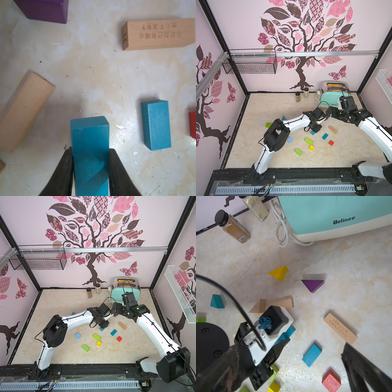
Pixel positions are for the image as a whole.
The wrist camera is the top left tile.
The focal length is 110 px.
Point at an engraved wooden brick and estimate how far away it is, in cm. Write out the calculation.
Location: (158, 33)
Edge pixels: (122, 36), (195, 32)
Size in the image = √((195 − 122)² + (36 − 32)²) = 73 px
Physical size ≈ 7.7 cm
Depth = focal length × physical size ÷ size in the image = 110 × 7.7 ÷ 73 = 11.6 cm
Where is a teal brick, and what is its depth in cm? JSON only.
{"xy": [90, 134], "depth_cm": 7.7}
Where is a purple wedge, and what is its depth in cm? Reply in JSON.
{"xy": [46, 9], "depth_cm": 9.6}
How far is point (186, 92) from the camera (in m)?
0.132
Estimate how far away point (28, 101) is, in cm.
10.1
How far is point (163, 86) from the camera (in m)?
0.128
